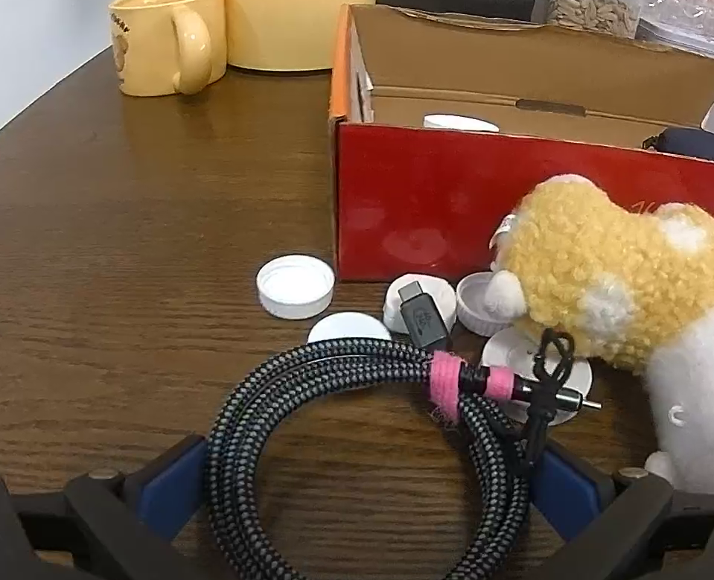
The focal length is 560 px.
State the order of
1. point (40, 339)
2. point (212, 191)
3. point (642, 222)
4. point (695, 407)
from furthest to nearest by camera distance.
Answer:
point (212, 191) → point (40, 339) → point (642, 222) → point (695, 407)

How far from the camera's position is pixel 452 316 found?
206 mm

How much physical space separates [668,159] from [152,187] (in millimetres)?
257

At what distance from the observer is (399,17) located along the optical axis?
0.36 meters

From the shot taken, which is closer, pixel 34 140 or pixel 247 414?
pixel 247 414

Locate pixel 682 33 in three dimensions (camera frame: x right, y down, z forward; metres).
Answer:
(0.362, -0.292, 0.498)

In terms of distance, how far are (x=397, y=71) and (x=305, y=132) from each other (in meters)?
0.10

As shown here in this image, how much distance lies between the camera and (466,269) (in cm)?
22.3

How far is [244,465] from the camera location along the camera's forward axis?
0.14m

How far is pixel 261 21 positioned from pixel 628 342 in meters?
0.38

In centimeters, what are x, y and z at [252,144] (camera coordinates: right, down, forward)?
(-6.4, -9.0, 33.2)

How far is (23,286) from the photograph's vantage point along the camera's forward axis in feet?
0.74

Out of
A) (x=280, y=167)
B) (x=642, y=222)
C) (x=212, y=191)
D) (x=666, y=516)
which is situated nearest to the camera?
(x=666, y=516)

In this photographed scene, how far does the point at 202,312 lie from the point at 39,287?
0.283ft

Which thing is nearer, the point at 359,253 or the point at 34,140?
the point at 359,253

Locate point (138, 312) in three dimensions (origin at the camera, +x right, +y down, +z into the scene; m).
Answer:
(-0.089, 0.009, 0.215)

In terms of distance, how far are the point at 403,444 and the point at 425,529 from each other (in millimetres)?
31

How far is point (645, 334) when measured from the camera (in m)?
0.16

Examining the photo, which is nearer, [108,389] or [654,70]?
[108,389]

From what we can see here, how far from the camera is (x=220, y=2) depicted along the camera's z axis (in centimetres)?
39.9

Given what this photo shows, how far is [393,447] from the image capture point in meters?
0.17

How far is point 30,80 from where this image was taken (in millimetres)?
693

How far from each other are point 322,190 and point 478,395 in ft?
0.55
